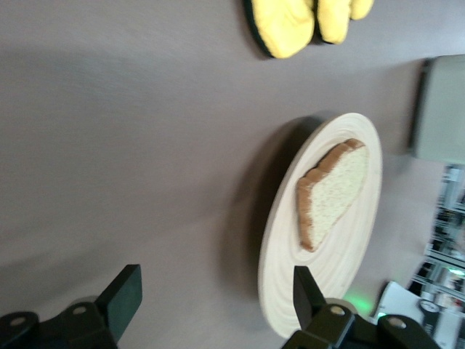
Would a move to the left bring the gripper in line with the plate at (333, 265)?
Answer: No
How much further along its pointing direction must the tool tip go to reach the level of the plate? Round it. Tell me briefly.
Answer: It's 28 centimetres.
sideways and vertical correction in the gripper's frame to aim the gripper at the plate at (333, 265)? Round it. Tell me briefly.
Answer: It's 17 centimetres right and 10 centimetres down.
